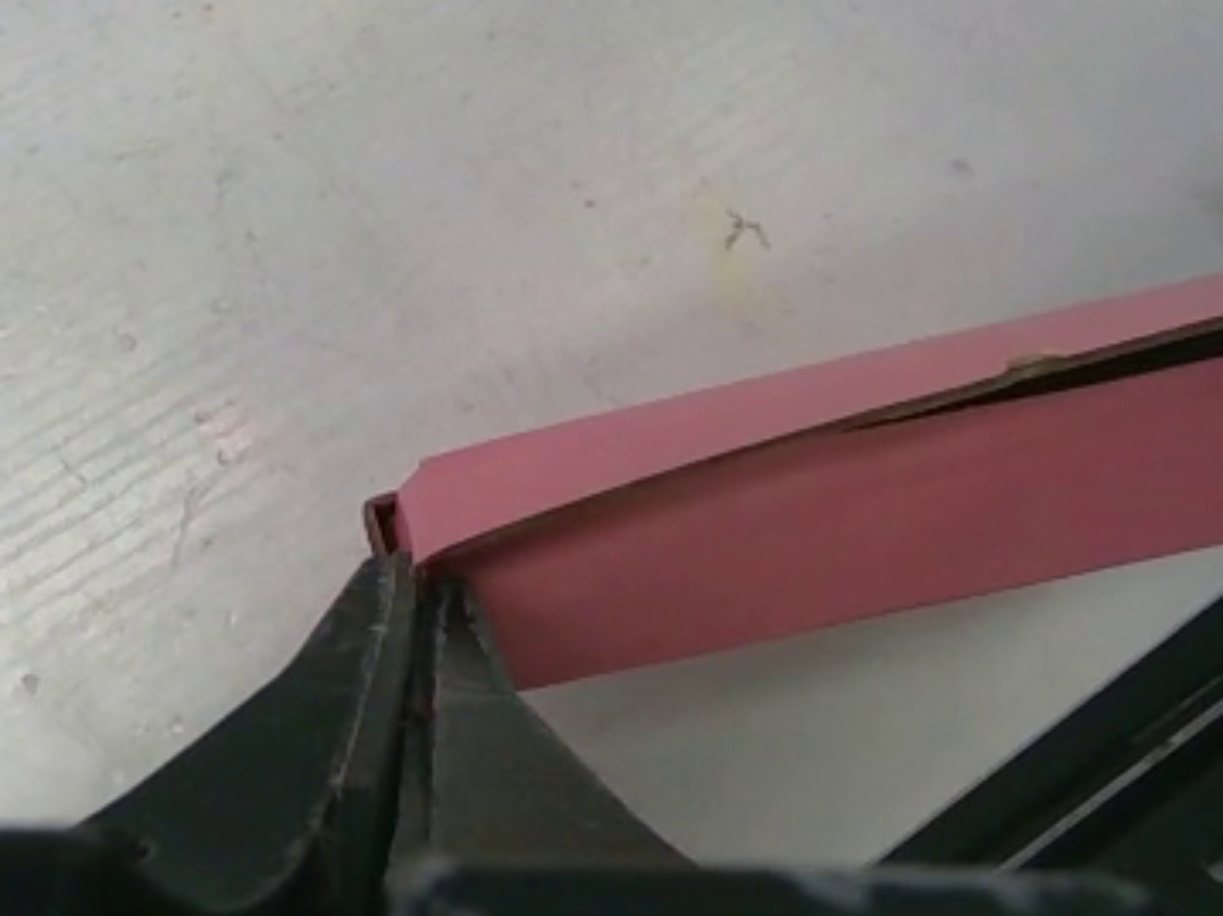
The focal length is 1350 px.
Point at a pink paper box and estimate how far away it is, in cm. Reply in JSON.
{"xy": [948, 485], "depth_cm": 15.1}
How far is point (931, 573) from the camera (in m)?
0.154
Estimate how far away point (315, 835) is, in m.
0.077
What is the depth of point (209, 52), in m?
0.237
